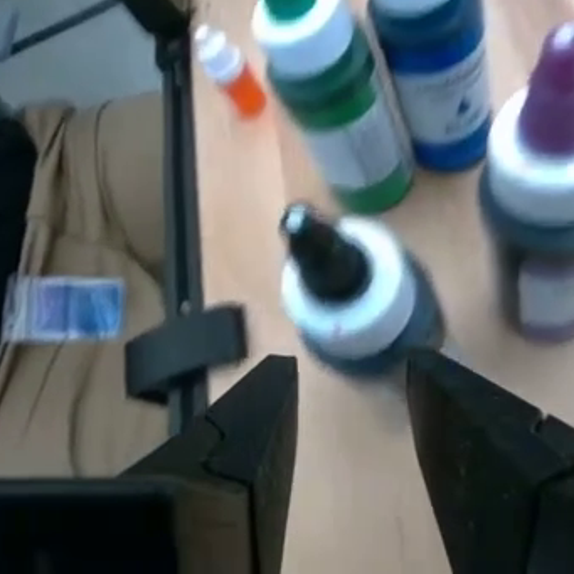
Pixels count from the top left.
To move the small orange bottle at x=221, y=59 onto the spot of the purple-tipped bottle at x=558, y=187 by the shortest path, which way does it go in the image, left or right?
Right
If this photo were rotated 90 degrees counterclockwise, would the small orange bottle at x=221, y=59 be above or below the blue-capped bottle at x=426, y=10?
Below
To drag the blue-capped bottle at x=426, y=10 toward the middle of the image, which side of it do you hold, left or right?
Left
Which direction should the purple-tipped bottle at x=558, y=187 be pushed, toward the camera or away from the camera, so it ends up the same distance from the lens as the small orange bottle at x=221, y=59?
Away from the camera
